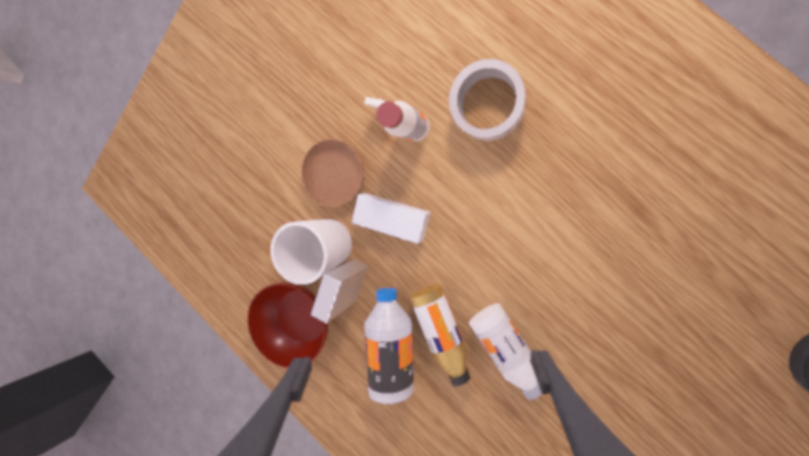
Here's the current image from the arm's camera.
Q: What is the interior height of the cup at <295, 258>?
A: about 8.7 cm
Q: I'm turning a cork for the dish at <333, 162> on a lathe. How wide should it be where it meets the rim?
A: about 10.1 cm
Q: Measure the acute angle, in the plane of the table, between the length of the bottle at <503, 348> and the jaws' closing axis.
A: about 58 deg
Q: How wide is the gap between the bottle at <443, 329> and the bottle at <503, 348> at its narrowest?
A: about 2.2 cm
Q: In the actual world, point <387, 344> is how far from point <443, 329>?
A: about 8.3 cm
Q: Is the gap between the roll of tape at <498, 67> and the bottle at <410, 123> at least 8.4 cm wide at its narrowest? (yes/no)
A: no
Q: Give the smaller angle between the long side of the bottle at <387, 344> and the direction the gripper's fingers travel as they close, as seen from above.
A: about 90 deg
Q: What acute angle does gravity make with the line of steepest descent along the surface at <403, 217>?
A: about 89 deg
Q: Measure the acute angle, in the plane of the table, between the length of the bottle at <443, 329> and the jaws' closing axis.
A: about 69 deg
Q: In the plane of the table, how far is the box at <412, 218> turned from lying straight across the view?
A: about 14 deg
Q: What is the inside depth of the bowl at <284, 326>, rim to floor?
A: about 4.4 cm
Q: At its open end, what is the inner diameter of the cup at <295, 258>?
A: about 8.1 cm
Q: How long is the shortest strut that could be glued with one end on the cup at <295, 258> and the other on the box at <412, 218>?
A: about 2.5 cm
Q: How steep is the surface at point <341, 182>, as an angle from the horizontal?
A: about 0 deg
